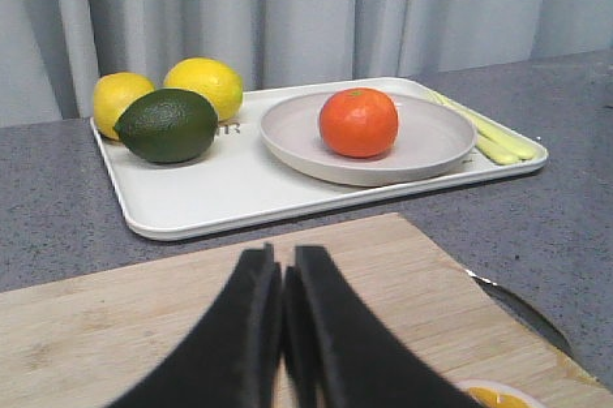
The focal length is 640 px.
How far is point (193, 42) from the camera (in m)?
0.731
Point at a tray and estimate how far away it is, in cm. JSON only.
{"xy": [236, 187], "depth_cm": 52.3}
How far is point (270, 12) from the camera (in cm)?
74.4
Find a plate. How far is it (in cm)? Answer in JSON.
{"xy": [436, 136], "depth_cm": 62.0}
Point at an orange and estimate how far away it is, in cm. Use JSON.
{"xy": [358, 116], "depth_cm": 54.3}
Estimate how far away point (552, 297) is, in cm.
40.0
